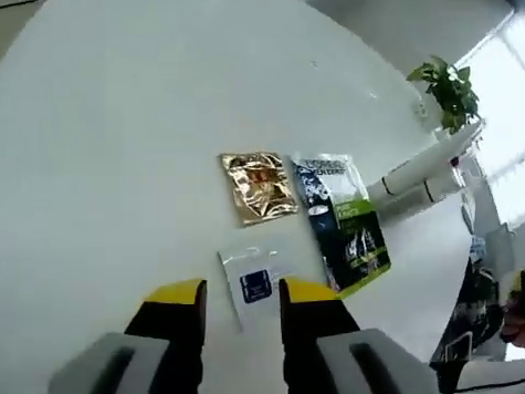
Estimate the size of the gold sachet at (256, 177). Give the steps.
Actual size ≈ 6.4 cm
Endpoints: (249, 152), (269, 219)
Size in pixels = √((269 − 249)² + (219 − 152)²) = 70 px
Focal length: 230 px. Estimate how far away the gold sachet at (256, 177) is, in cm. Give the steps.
Distance from the camera = focal length × actual size ÷ size in pixels = 230 × 6.4 ÷ 70 = 21.0 cm
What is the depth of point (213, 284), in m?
0.147
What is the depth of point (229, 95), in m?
0.243
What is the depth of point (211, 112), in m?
0.220
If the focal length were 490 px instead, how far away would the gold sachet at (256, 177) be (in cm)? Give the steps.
Distance from the camera = focal length × actual size ÷ size in pixels = 490 × 6.4 ÷ 70 = 44.8 cm
